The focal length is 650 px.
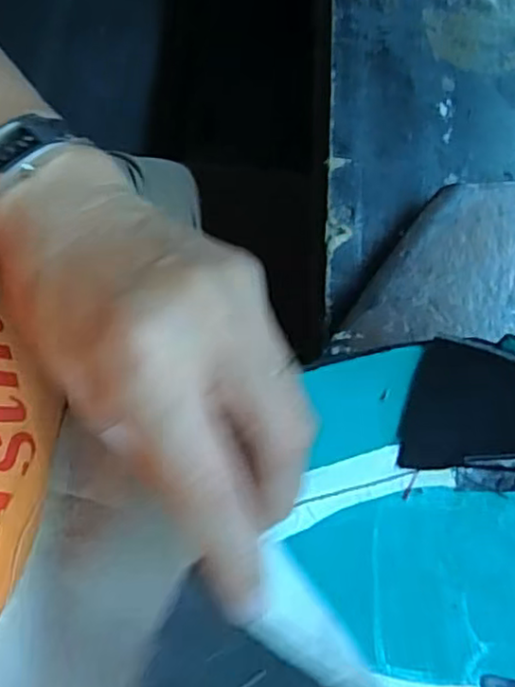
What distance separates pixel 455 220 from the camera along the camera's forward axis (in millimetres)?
292

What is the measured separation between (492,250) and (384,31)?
130mm

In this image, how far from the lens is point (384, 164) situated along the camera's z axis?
31.6 centimetres

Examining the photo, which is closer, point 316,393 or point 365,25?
point 316,393

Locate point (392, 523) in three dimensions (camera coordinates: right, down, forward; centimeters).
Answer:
(5.4, 6.7, 28.5)

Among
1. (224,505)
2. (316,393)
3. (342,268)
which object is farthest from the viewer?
(342,268)

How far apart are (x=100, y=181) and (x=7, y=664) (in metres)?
0.168

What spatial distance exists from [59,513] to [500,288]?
0.212 meters

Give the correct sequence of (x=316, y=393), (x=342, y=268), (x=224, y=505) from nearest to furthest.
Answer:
(x=224, y=505)
(x=316, y=393)
(x=342, y=268)

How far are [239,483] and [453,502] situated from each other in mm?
129

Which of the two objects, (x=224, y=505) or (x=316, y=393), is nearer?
(x=224, y=505)

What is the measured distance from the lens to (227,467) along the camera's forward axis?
0.618ft

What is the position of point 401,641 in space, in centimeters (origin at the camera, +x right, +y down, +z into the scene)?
(5.5, 10.9, 28.4)

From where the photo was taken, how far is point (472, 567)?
0.285 metres

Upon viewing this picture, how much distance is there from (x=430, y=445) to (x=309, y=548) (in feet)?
0.208

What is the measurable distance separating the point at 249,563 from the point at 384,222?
18.0 cm

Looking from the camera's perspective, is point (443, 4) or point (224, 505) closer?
point (224, 505)

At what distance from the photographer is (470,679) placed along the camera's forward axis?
11.15 inches

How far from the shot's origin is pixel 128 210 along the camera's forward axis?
0.720ft

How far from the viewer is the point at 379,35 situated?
31.8 centimetres

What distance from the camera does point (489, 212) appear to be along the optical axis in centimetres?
29.2

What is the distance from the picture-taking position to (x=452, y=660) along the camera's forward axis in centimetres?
28.5

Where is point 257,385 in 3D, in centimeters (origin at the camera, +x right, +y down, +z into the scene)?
(0.0, 0.9, 18.8)
